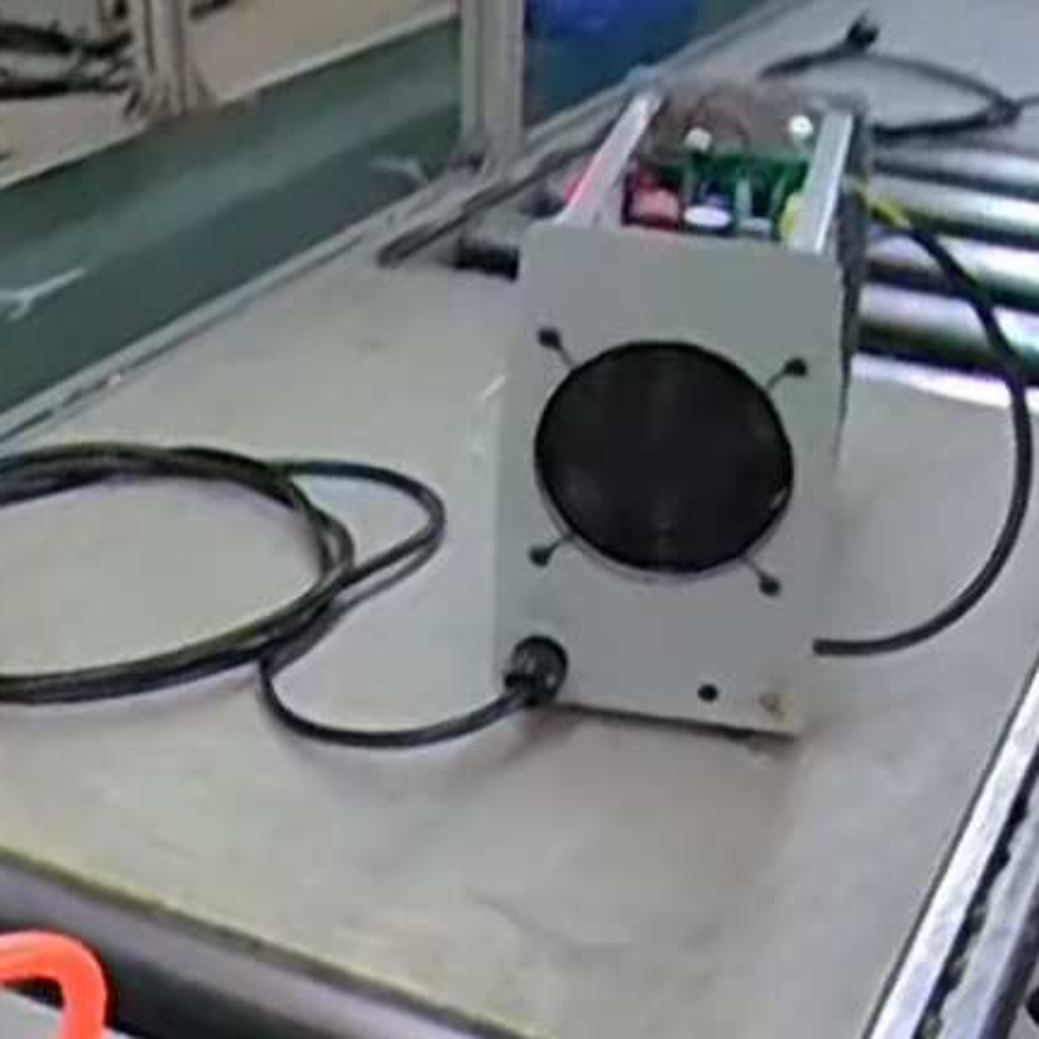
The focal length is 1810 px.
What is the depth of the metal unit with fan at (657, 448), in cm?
91.1
